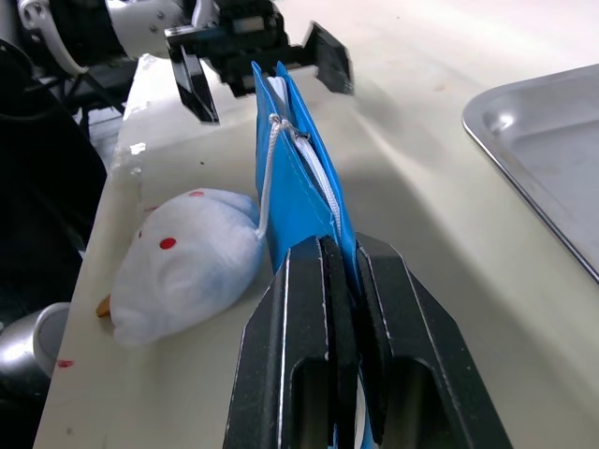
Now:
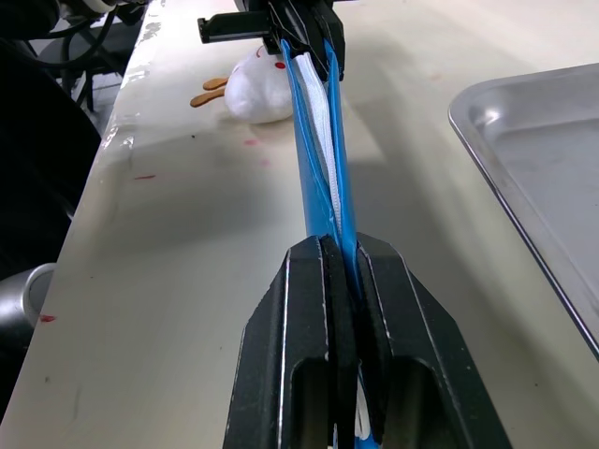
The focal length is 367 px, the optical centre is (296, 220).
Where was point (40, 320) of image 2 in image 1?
[58, 365]
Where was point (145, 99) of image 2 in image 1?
[149, 129]
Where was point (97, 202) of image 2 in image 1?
[109, 236]
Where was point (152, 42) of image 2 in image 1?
[150, 73]
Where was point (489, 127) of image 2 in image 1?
[504, 133]
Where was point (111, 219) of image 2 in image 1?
[125, 253]
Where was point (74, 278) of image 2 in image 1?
[90, 318]
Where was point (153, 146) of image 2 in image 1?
[162, 175]
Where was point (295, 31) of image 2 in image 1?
moved
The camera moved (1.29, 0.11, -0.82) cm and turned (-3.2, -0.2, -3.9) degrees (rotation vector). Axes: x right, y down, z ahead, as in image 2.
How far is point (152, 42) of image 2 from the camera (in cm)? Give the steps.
Match in image 1: (150, 73)
Lens distortion: small
With the camera's turn undone = (150, 73) rotated by (3.2, 0.2, 3.9) degrees = (159, 39)
Parallax in x = 159 − 152 = 7 px, too small to triangulate
Estimated depth ≈ 45.6 cm
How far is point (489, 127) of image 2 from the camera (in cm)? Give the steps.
Match in image 1: (504, 133)
Lens distortion: small
With the camera's turn undone = (504, 133) rotated by (3.2, 0.2, 3.9) degrees = (515, 126)
Parallax in x = 515 − 489 = 26 px
Pixels from centre = 515 − 296 = 219 px
Depth = (focal length × move right − pixels from centre × move ahead) ÷ parallax = (367 × 1.29 − 219 × (-0.82)) ÷ 26 = (473.43 − (-179.58)) ÷ 26 = 653.01 ÷ 26 = 25.1 cm
